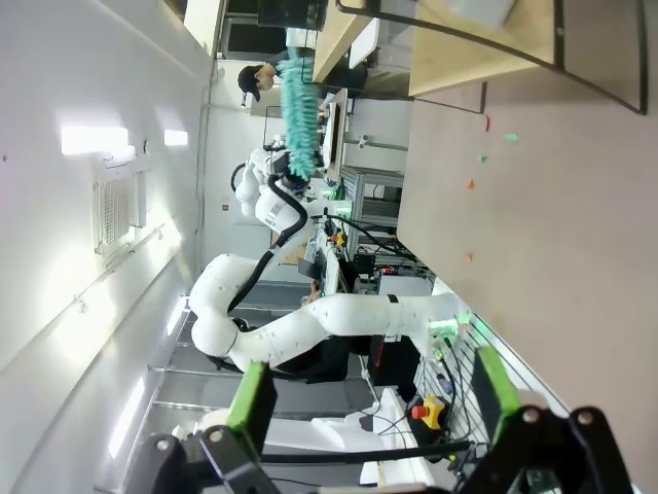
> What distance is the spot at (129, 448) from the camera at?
about 2.59 m
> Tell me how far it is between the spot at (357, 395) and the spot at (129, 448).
about 2.66 m
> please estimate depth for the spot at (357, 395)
about 4.27 m
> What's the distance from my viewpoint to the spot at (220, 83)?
about 5.29 m
